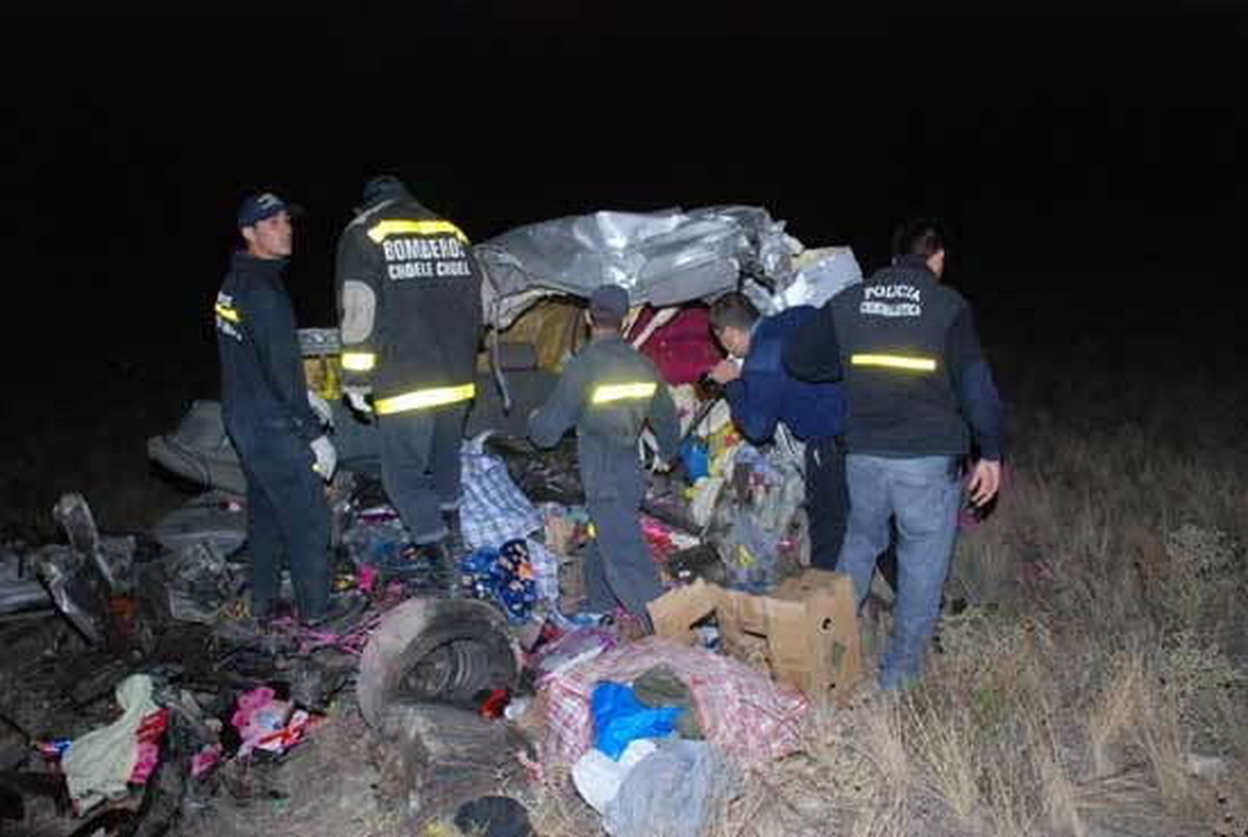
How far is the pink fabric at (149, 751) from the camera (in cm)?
475.0
